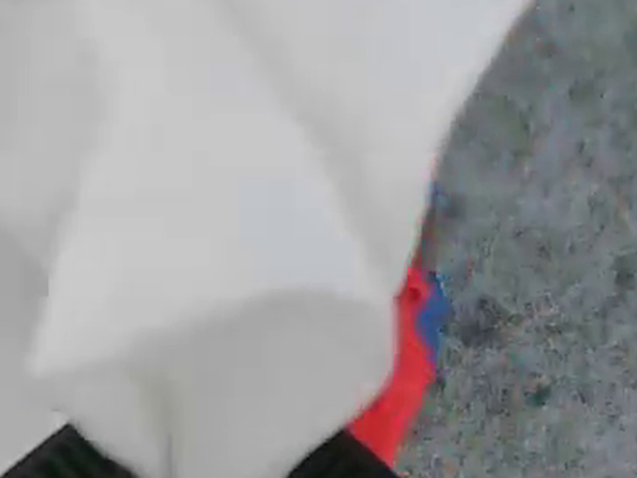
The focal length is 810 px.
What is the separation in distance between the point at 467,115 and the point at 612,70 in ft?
0.12

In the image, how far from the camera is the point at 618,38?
201 mm

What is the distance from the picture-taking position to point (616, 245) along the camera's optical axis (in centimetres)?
21.3

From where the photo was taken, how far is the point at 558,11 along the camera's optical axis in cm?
19.8

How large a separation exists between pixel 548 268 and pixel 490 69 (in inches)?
2.09

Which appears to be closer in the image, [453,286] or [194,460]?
[194,460]

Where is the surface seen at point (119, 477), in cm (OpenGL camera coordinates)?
(-2.7, -3.2, -10.6)

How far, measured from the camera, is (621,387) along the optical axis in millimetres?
221

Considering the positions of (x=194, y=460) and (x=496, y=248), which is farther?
(x=496, y=248)

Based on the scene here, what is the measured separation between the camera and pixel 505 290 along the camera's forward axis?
21.2 cm

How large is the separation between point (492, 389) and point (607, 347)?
0.105 feet

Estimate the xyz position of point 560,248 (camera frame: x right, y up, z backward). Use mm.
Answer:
(62, -3, -211)

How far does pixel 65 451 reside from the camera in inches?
4.17

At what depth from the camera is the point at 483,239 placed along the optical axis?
0.21 meters

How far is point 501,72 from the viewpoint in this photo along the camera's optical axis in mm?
200

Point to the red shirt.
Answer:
[406,351]
